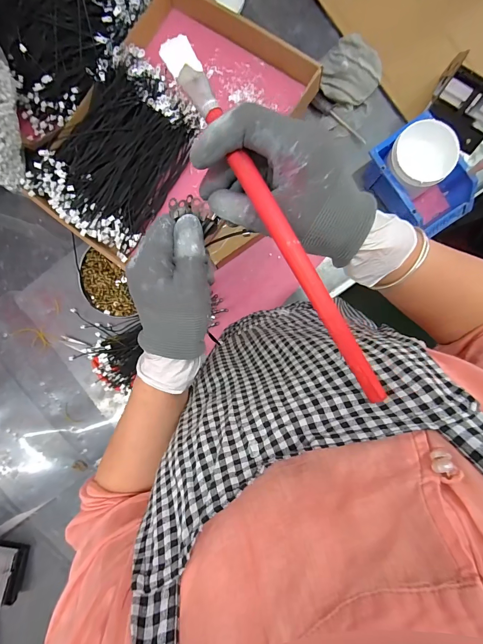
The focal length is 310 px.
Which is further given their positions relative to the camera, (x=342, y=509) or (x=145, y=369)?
(x=145, y=369)

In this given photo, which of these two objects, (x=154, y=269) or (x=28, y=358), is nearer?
(x=154, y=269)

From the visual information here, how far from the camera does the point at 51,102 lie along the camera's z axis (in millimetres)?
547

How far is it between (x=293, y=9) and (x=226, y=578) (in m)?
0.836

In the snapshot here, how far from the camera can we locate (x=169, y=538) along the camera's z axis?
196 millimetres

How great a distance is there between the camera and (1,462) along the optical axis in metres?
0.625

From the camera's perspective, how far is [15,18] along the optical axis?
19.30 inches

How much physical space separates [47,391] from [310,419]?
0.598m

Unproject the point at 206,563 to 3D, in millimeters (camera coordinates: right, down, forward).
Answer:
(-19, 134, 174)

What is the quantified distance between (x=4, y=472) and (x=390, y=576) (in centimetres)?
74.6

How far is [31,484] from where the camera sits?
24.56 inches

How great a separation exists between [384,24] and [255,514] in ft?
2.670

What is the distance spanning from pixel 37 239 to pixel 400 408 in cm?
68.1

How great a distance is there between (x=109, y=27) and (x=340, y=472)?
730mm

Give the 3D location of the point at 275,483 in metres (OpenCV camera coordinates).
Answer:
(0.021, 0.100, 0.194)

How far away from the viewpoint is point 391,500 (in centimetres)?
16.0

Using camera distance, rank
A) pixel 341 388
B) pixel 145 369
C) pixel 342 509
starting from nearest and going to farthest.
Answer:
pixel 342 509, pixel 341 388, pixel 145 369

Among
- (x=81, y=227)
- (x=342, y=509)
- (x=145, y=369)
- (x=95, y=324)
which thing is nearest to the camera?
(x=342, y=509)

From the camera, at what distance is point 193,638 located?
0.153m

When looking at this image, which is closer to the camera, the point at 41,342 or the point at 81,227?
the point at 81,227

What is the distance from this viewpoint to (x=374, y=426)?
0.187 meters

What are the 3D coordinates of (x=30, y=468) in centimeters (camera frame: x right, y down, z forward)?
(-41.9, 29.2, 62.3)

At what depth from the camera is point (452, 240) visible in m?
0.808
